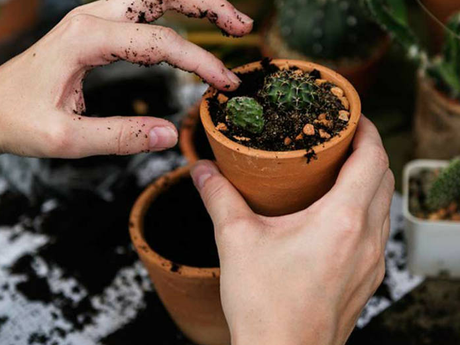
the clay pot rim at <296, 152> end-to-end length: 7.8cm
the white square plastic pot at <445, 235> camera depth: 61.5cm
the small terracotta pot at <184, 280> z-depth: 54.7cm
